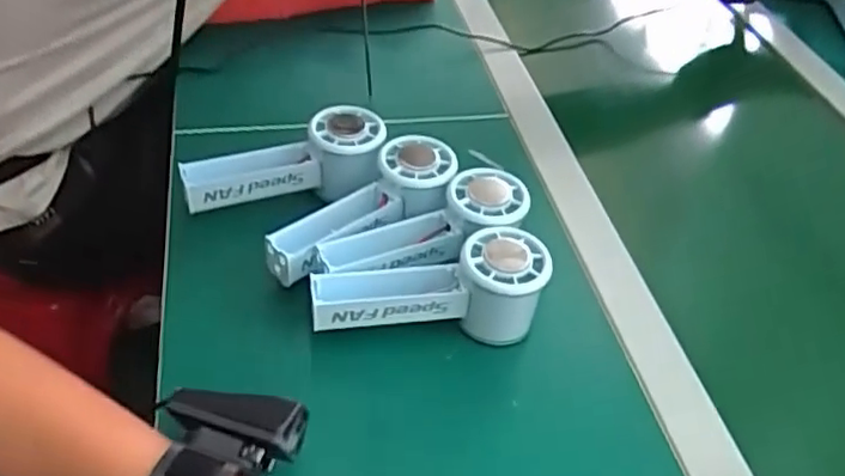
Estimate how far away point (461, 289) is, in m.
0.448
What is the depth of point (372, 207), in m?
0.490
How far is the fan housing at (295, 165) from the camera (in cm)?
54.6
